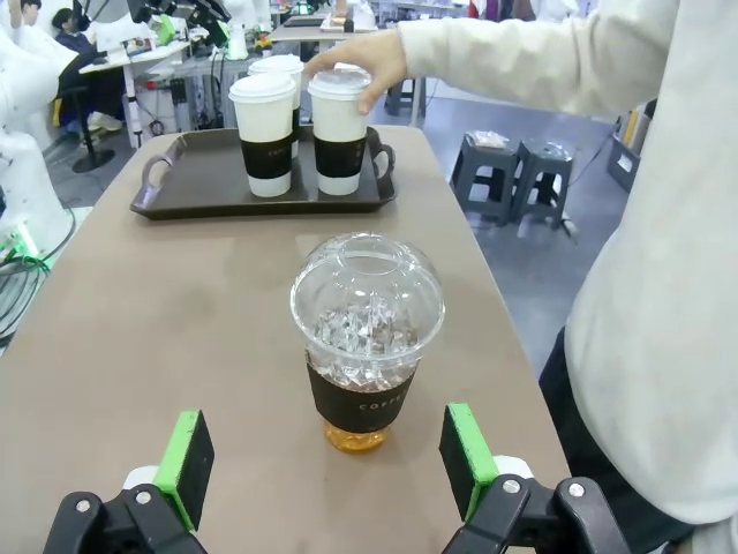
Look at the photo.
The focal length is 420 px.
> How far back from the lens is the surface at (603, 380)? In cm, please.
The z-distance from the camera to the surface at (603, 380) is 37.3 cm.
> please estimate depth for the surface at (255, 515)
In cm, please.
The surface at (255, 515) appears at a camera distance of 27.4 cm.
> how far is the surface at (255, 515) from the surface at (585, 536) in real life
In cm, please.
The straight-line distance between the surface at (585, 536) and the surface at (255, 515) is 27.1 cm.
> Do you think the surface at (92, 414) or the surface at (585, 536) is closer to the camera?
Looking at the surface at (92, 414) and the surface at (585, 536), what sits nearer the lens is the surface at (585, 536).
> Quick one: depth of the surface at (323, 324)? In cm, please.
Seen from the camera, the surface at (323, 324) lies at a depth of 21.9 cm.
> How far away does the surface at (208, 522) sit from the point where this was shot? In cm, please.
The depth of the surface at (208, 522) is 26.5 cm.
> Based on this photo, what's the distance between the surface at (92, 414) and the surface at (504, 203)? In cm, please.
A straight line from the surface at (92, 414) to the surface at (504, 203) would be 219.7 cm long.
